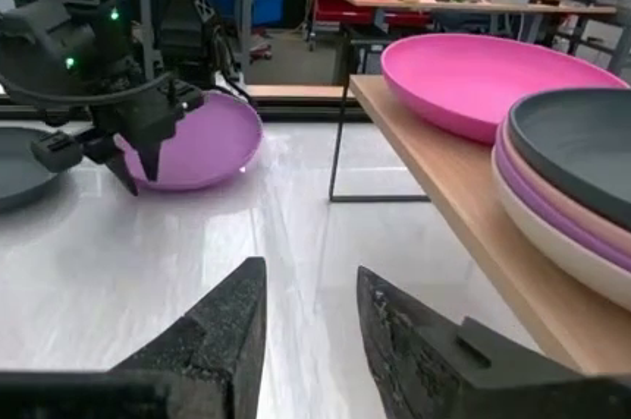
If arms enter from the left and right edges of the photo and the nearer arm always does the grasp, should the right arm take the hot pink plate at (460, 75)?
Yes.
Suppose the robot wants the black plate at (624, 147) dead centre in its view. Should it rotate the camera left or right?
Right.
